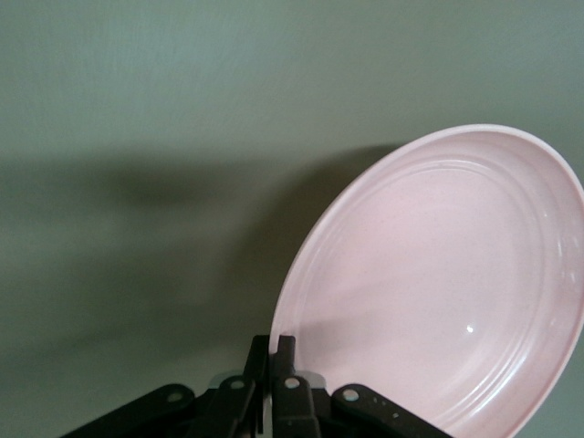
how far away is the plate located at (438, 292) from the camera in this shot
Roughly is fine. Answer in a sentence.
That's 18 centimeters.

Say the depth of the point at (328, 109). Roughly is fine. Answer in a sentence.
That's 20 centimeters.

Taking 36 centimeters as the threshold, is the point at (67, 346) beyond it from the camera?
Nope

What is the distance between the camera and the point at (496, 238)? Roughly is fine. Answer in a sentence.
Its depth is about 18 centimeters.

